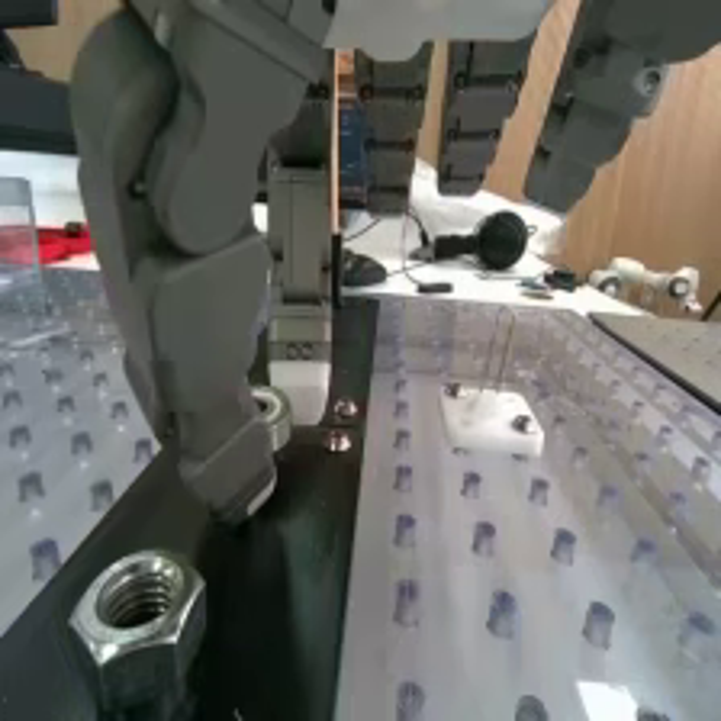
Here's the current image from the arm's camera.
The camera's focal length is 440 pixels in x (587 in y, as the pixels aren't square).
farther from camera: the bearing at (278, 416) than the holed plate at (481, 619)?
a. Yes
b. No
a. Yes
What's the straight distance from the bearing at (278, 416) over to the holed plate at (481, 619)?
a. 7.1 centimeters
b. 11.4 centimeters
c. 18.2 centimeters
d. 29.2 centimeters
a. 7.1 centimeters
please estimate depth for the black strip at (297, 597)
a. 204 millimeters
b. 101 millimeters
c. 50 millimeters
b. 101 millimeters
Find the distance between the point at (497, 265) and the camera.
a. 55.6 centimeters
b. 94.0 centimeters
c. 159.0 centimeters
b. 94.0 centimeters
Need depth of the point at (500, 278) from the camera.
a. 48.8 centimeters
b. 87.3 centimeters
b. 87.3 centimeters
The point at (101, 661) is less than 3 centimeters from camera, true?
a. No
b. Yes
a. No
